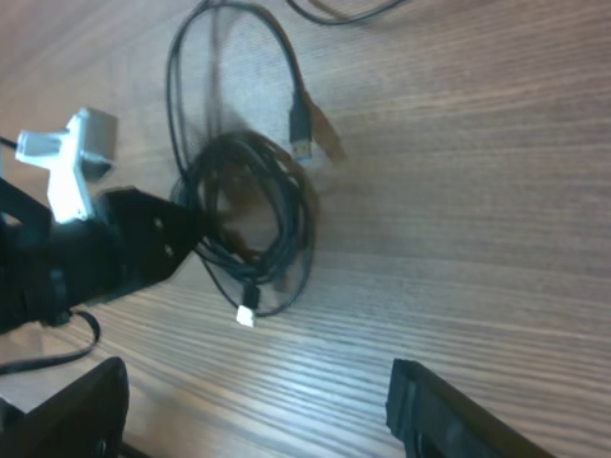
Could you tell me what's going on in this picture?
A coiled black USB cable lies on a brown wood-grain surface, with a black and silver device at the left and two dark gripper fingers at the bottom edge.

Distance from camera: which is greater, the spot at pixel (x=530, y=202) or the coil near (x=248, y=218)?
the coil near (x=248, y=218)

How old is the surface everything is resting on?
Can't tell from the photo

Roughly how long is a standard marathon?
A marathon is about 42.2 kilometres long.

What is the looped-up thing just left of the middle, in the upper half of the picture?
A coiled black USB cable

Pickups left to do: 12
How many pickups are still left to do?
12 pickups

